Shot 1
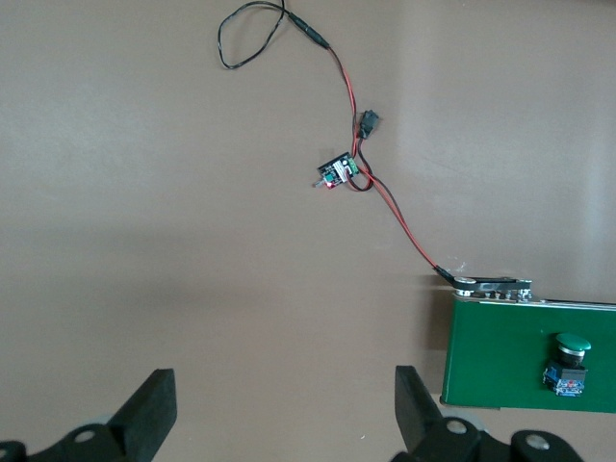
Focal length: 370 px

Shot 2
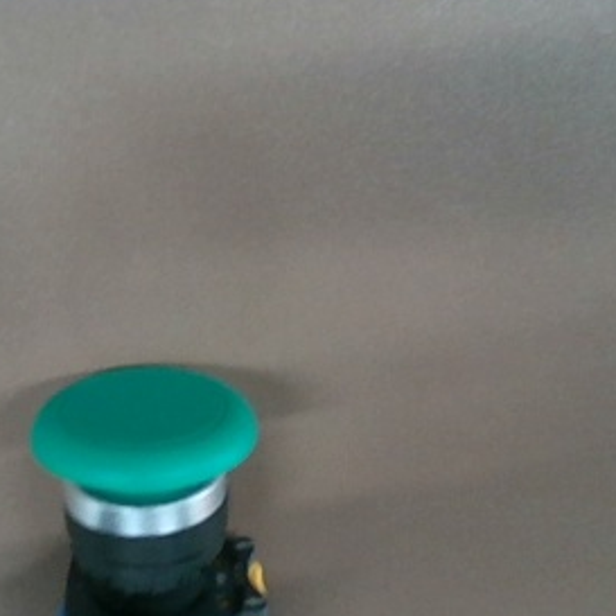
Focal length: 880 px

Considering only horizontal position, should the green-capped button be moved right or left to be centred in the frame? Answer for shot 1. left
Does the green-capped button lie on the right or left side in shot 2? left
